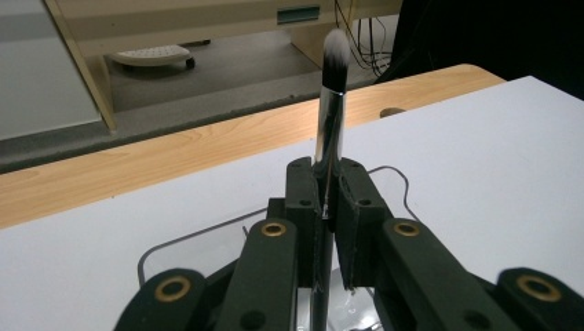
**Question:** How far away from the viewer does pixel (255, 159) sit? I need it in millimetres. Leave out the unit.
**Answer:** 306

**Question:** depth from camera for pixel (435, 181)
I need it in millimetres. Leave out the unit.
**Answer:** 295

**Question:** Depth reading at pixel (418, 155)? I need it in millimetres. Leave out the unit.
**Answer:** 323

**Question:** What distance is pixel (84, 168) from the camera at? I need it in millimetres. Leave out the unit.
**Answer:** 312

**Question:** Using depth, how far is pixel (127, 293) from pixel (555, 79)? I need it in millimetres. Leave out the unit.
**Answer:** 1344

